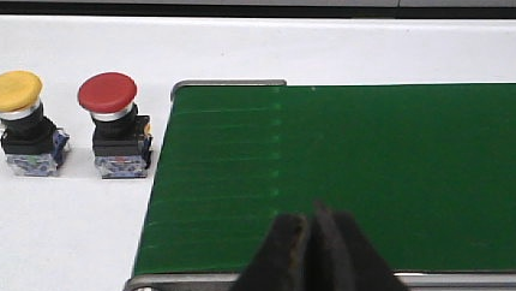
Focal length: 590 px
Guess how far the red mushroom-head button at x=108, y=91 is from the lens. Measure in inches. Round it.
Approx. 16 in
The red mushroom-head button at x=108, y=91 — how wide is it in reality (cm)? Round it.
Approx. 4 cm
